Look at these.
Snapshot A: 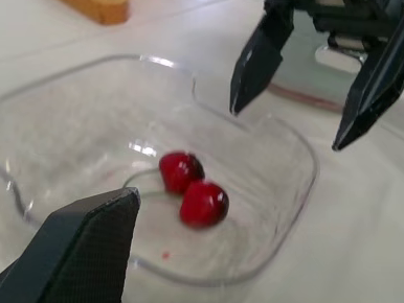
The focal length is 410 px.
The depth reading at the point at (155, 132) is 13 inches.
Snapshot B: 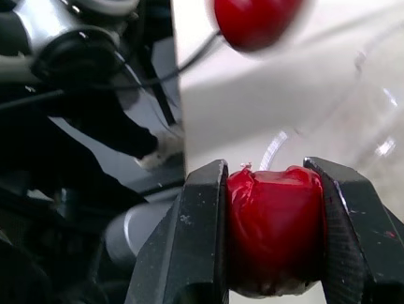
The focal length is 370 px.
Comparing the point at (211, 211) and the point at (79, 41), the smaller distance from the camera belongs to the point at (211, 211).
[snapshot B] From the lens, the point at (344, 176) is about 3 inches away.
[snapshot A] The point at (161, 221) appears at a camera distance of 11 inches.
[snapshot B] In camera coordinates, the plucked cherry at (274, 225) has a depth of 3 inches.
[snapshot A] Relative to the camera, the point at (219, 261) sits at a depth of 10 inches.
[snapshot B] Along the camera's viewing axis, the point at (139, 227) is 18 inches out.
